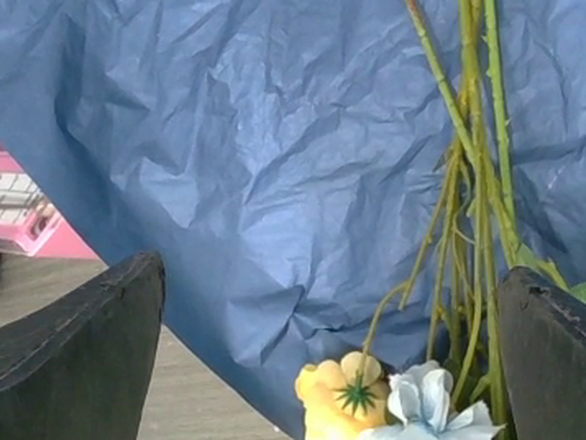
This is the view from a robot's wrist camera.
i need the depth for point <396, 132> 395 mm.
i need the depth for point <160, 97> 434 mm.
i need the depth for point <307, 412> 392 mm.
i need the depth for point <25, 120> 397 mm.
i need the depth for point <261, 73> 421 mm.
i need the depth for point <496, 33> 359 mm.
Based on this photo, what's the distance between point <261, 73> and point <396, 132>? 89 mm.
